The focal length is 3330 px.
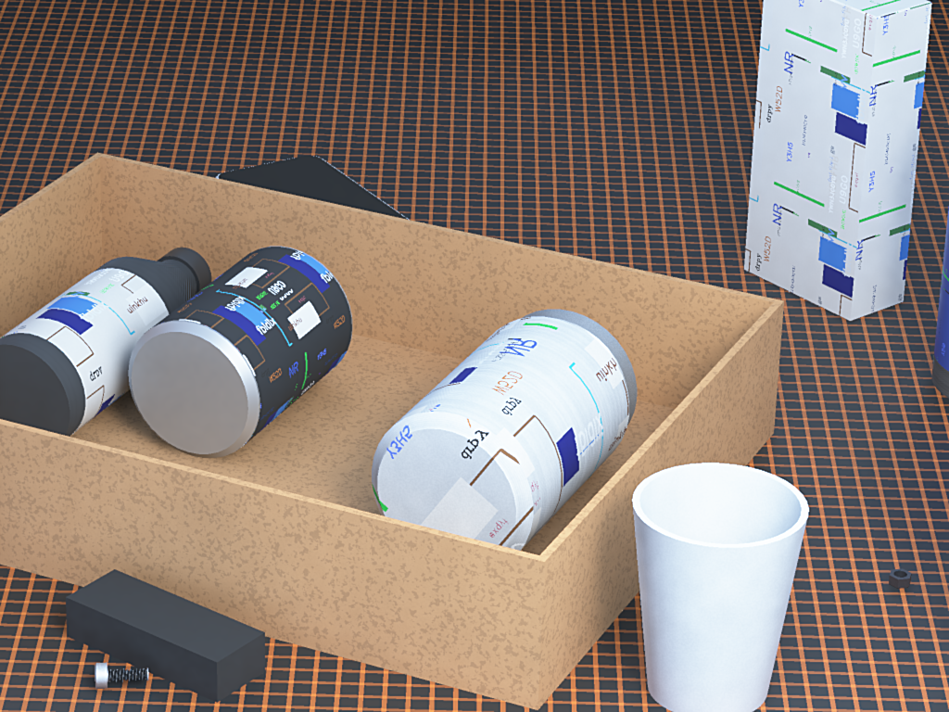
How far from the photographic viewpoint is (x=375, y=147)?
2.04 m

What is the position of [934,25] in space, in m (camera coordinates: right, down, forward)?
(0.313, -0.224, 2.263)

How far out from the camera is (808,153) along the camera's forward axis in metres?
1.83

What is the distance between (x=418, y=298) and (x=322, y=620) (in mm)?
311

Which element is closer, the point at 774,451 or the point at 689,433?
the point at 689,433

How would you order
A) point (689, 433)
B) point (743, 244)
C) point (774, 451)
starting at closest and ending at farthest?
point (689, 433)
point (774, 451)
point (743, 244)

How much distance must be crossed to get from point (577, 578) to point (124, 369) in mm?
314

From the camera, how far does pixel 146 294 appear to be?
1709mm

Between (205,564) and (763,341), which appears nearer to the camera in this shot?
(205,564)

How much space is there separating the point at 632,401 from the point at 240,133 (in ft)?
1.62

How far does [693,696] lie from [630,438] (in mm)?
262

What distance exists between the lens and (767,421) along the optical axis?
5.574 feet

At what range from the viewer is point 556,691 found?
1482 mm

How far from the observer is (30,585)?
155.1 centimetres

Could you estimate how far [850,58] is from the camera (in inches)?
70.12

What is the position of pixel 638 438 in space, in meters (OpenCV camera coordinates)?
(0.084, 0.042, 1.697)

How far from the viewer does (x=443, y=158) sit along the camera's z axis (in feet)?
6.65
